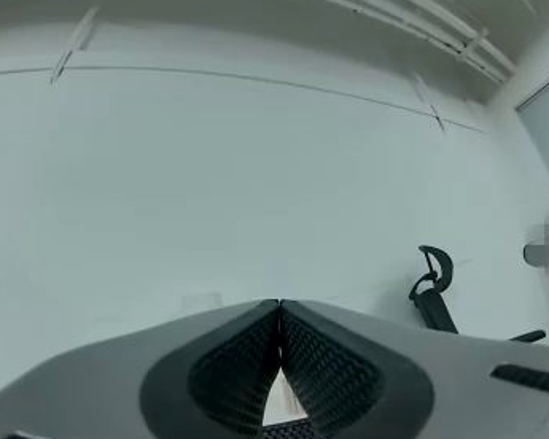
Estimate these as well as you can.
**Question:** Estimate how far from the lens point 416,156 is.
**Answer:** Approximately 1373 millimetres.

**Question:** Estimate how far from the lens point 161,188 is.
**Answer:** Approximately 864 millimetres.

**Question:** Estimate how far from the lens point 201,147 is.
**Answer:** Approximately 963 millimetres.

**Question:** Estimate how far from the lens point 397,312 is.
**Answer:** Approximately 982 millimetres.

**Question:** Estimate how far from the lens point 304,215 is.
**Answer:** Approximately 1001 millimetres.

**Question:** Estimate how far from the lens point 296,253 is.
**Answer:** Approximately 939 millimetres.

